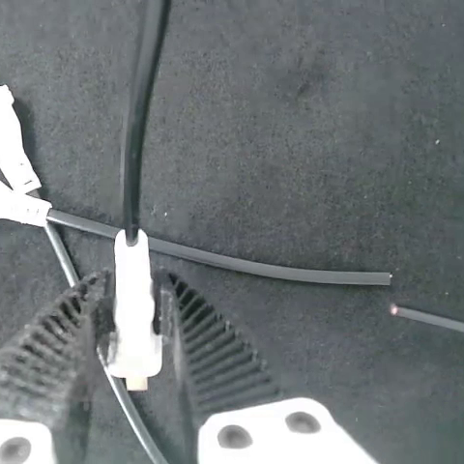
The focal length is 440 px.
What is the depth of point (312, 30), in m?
0.17
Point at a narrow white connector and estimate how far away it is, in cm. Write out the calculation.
Pixel: (135, 352)
Edges: (134, 245), (134, 389)
Size in pixels = 389 - 245 = 144 px
True size: about 4.1 cm
Depth = focal length * true size / size in pixels = 440 * 4.1 / 144 = 12.5 cm
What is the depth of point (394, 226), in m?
0.17
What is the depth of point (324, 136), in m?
0.17
